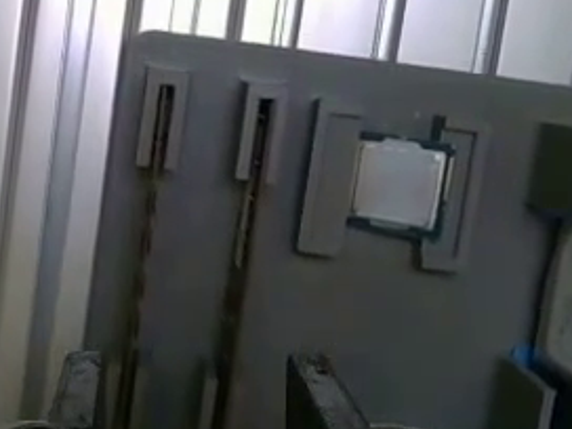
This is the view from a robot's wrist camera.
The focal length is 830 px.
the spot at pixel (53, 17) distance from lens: 12.1 in
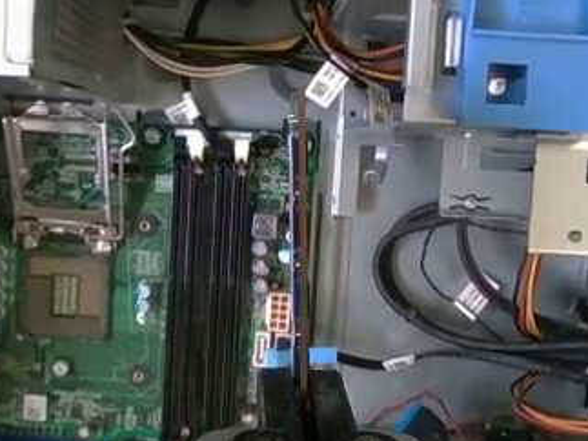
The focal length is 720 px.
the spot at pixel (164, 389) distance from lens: 13.7 in
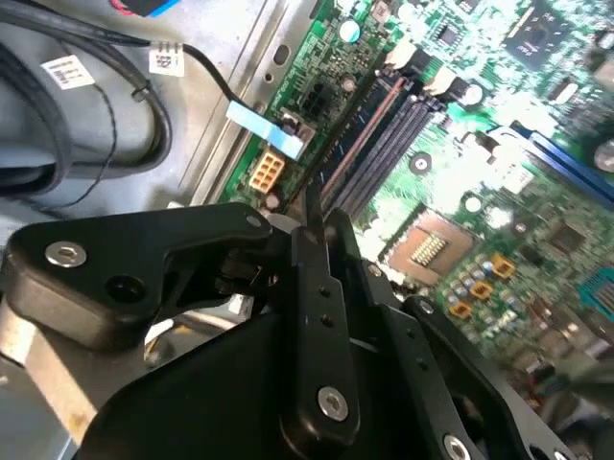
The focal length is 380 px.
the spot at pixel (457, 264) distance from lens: 8.8 in
